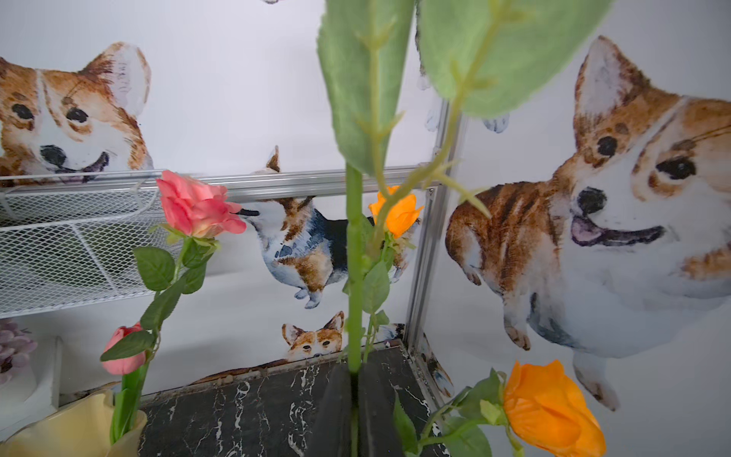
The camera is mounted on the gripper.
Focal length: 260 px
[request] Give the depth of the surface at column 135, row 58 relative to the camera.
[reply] 0.322 metres.
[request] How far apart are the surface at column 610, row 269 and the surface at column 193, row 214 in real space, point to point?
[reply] 0.402 metres.
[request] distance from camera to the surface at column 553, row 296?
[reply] 0.314 metres.
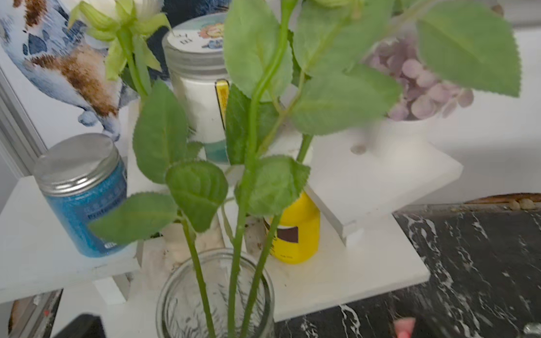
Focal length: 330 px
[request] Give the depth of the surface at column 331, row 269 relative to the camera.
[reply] 0.434 metres.
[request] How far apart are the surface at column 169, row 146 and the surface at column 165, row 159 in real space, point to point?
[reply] 0.007 metres.
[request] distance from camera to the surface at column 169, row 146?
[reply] 0.188 metres.
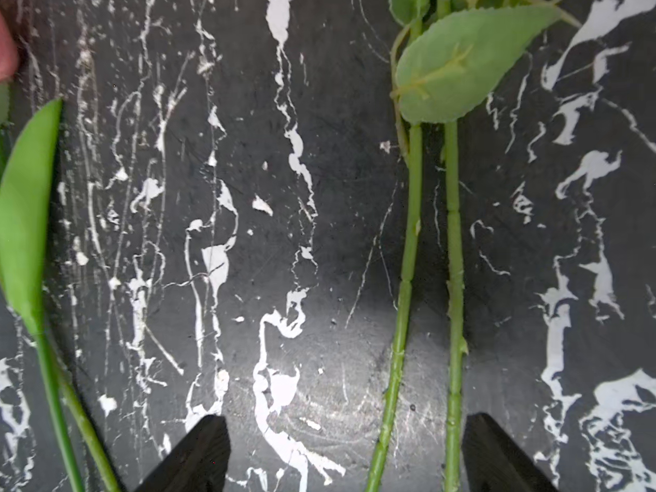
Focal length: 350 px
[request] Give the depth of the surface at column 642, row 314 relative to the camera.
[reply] 0.119 metres.
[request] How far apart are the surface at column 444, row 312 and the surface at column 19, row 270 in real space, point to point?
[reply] 0.210 metres.
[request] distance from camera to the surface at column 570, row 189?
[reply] 0.122 metres.
